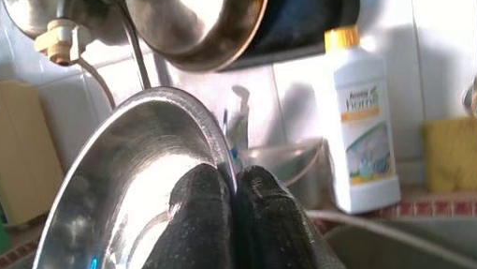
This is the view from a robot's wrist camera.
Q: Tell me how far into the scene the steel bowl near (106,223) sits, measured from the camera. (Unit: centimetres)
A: 20
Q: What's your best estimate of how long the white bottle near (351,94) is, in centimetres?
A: 22
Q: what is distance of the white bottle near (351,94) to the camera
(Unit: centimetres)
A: 43
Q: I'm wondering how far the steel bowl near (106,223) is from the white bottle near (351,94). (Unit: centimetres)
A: 34
